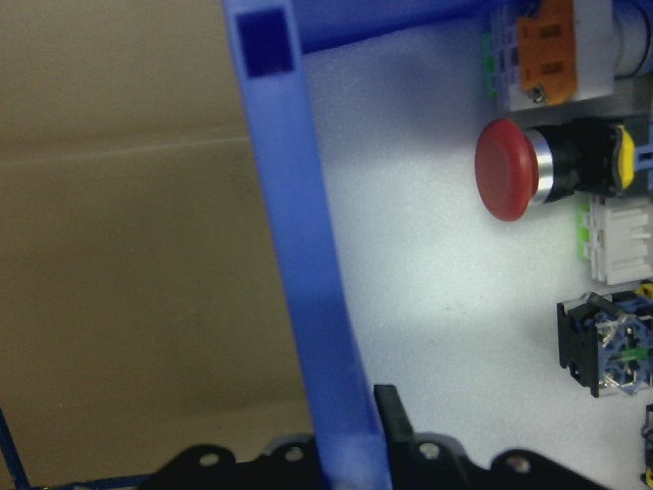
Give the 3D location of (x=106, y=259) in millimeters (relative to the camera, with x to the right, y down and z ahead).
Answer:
(-139, 10, 293)

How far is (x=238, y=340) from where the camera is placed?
316 mm

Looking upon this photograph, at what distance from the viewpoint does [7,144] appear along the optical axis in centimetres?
26.9

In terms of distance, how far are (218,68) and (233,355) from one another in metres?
0.18

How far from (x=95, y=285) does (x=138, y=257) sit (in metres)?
0.03

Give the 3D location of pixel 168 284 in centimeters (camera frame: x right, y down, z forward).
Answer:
(-10.3, 2.6, 30.1)

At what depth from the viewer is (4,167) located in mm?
273

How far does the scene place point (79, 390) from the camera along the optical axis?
12.53 inches

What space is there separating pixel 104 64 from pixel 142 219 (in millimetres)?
89

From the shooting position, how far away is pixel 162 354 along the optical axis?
315 millimetres

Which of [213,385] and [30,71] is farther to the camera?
[213,385]

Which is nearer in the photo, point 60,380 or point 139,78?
point 139,78

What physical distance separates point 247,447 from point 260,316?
10.4cm

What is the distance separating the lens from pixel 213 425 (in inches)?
13.16

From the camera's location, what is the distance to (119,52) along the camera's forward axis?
0.26m

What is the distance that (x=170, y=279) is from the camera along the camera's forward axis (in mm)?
300

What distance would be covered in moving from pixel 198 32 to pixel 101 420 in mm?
262

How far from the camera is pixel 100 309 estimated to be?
0.30 meters

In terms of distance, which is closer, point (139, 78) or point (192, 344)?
point (139, 78)

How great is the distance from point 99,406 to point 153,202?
0.496ft

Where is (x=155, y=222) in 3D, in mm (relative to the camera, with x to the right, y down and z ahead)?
(-107, -14, 289)
